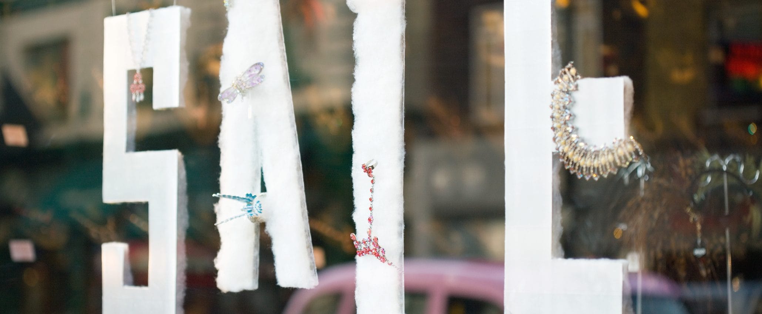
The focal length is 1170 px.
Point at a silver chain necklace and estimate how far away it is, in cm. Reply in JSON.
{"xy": [138, 58], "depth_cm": 163.9}
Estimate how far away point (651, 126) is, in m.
1.316
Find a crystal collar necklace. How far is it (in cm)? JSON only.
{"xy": [577, 146], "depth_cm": 135.5}
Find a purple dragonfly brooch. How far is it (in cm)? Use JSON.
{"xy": [243, 83], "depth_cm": 154.5}
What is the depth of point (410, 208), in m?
1.447
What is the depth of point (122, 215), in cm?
166.7
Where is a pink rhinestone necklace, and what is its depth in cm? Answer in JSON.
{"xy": [371, 240], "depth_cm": 145.6}
